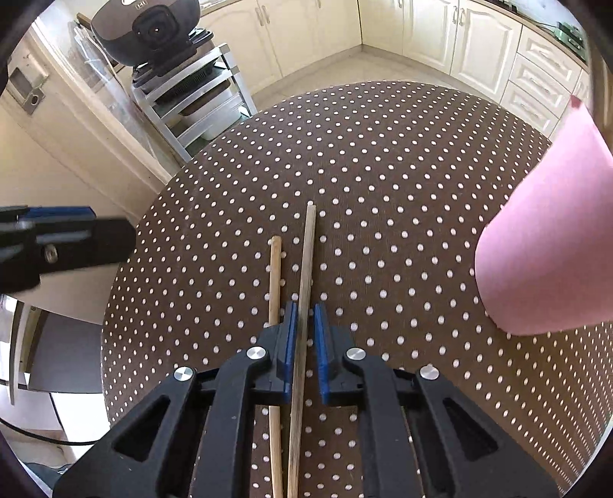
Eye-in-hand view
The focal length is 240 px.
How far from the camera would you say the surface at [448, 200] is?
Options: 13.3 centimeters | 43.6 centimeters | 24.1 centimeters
13.3 centimeters
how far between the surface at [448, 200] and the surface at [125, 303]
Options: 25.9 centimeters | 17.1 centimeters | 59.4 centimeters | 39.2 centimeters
25.9 centimeters
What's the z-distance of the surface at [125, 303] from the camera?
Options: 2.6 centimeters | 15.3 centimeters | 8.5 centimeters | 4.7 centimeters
15.3 centimeters
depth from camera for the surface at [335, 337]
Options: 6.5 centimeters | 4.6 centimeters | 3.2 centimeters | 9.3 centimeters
9.3 centimeters
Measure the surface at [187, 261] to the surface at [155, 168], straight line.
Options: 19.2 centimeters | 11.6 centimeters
19.2 centimeters
